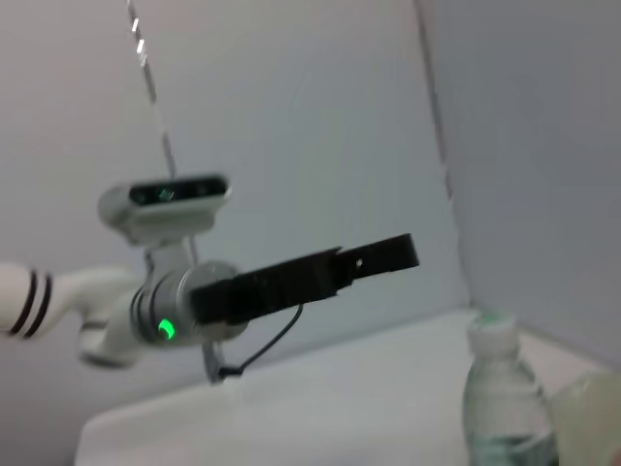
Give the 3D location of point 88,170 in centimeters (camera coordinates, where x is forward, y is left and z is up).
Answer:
(77.2, 29.8, 8.4)

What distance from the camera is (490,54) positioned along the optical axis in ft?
2.42

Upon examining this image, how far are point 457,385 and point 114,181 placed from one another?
0.50m

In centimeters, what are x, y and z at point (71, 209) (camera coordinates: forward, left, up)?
(77.5, 32.2, 3.3)

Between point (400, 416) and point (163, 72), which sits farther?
point (163, 72)

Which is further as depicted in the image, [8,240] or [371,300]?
[371,300]

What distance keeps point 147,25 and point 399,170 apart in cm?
40.4

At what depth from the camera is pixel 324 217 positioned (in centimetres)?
86.9

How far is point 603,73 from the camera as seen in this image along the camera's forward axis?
57.4cm

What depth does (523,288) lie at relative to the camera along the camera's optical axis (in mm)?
817

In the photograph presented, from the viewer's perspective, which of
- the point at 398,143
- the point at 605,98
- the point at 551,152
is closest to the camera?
the point at 605,98

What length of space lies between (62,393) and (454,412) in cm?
52.9

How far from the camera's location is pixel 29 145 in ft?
2.45

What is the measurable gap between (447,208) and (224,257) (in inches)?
13.93

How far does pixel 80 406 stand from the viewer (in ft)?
2.68

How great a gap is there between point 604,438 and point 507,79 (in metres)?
0.43

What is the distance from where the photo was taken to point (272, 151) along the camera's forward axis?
2.734 feet

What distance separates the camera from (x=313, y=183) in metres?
0.86

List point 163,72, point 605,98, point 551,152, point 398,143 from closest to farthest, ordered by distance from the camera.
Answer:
point 605,98
point 551,152
point 163,72
point 398,143

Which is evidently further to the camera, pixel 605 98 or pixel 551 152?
pixel 551 152

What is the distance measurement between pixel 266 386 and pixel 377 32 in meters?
0.52

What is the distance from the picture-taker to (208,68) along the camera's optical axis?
31.25 inches

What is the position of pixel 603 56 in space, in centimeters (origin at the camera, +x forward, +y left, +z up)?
(56.8, -27.4, 17.0)
